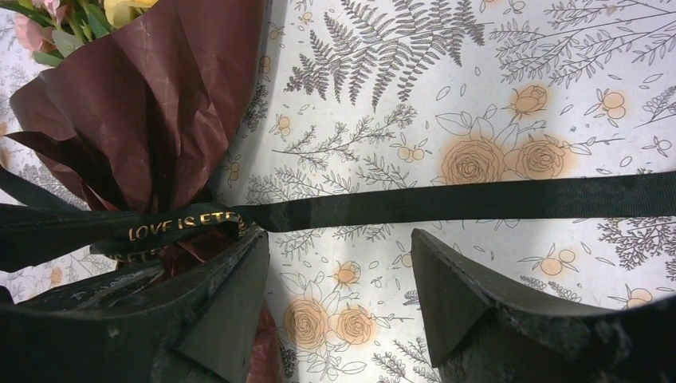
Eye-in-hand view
What's the distance from my viewpoint to point (352, 321) in millimetres? Digits only.
Answer: 258
Which lies at a shorter distance from the camera: point (211, 103) or point (3, 168)?
Answer: point (211, 103)
Distance of point (599, 236) from the lens in millimetres? Digits only.
Answer: 204
So how far away from us is point (438, 86) in this picture in millimetres? Digits only.
Answer: 244
100 mm — is point (38, 111) closer than that to the camera?
Answer: no
please estimate depth for point (41, 129)
In millimetres, please. Digits only.
Answer: 285
